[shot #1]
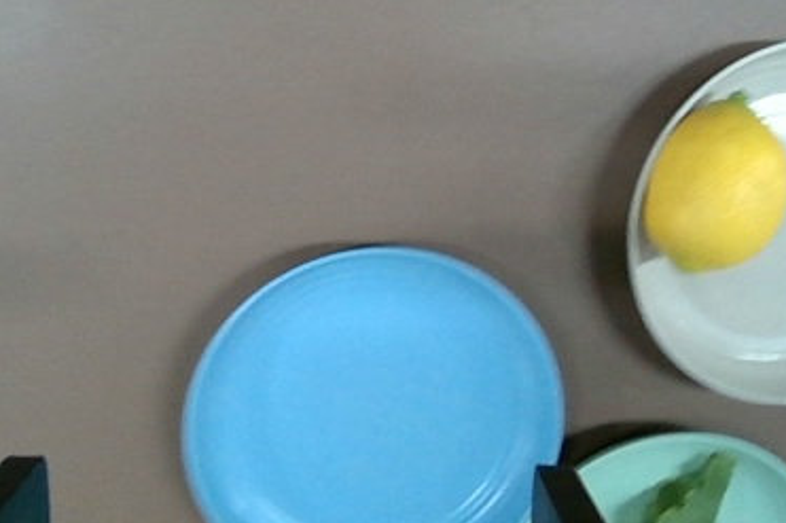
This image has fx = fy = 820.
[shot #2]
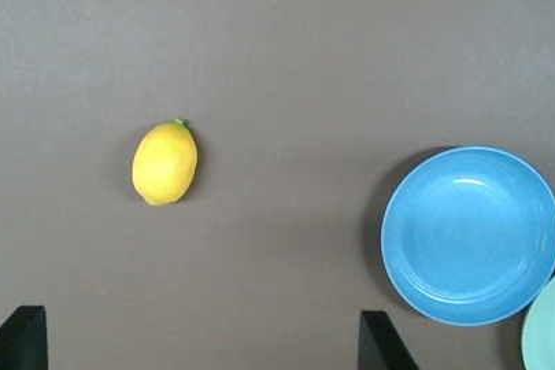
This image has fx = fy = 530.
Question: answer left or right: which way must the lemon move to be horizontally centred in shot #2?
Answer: right

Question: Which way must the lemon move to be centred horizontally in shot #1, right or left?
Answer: left

